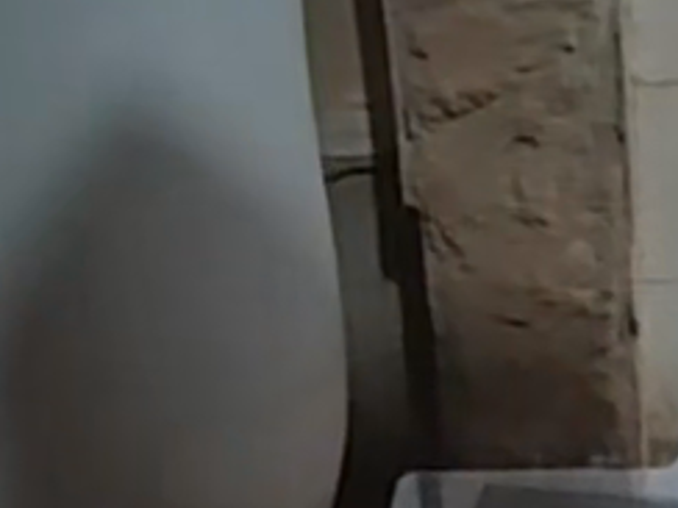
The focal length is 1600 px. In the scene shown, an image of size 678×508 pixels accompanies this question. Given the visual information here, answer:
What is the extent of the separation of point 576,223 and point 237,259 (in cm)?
46.9

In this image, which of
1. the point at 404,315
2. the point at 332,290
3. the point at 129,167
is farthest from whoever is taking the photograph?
the point at 404,315

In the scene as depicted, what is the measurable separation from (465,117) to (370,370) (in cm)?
54.7

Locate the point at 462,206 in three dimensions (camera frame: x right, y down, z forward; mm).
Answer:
(161, -61, 2076)

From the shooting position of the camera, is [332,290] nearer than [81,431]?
No

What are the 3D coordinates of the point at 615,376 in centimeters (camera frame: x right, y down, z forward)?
(38.1, 16.9, 220.0)

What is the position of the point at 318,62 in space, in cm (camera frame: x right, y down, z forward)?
(-2.9, -26.6, 222.3)

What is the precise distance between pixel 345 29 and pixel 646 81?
16.67 inches

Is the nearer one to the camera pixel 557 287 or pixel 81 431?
pixel 81 431

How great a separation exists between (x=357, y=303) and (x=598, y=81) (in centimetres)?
56.5

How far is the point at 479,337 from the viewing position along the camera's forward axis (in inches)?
85.22

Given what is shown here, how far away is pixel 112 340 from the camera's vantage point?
180.6cm

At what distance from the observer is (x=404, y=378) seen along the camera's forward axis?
97.49 inches

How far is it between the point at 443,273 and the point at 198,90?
0.478 m

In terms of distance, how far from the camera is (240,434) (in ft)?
6.305

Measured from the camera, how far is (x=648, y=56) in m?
2.174

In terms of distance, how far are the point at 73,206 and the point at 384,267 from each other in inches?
30.09

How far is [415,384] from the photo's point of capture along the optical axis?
2499 millimetres

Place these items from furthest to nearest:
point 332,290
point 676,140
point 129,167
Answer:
1. point 676,140
2. point 332,290
3. point 129,167

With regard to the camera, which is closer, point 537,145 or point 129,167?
point 129,167

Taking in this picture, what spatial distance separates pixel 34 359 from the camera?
175.9 centimetres

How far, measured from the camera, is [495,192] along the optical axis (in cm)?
206.6

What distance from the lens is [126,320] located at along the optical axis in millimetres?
1812
